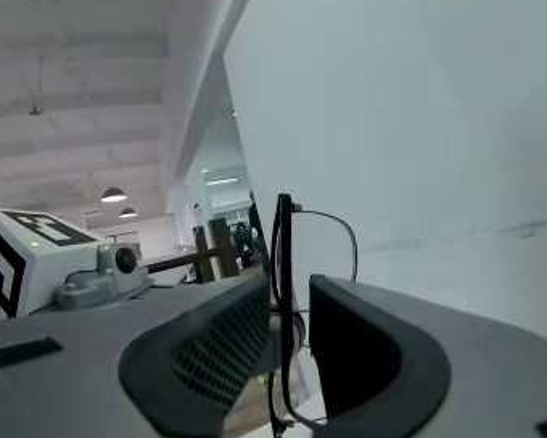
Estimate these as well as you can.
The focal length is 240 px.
Q: How much farther off is the point at <171, 105> than the point at <171, 65>?
A: 0.44 m.
Q: Check which of the point at <148, 68> and the point at <433, 21> is farther from the camera.
A: The point at <148, 68>.
Q: Could you work out the distance between the point at <433, 21> and the point at <438, 73>?
A: 0.10 m.
Q: Estimate the distance from the camera to the point at <436, 287>.
A: 0.47 m.
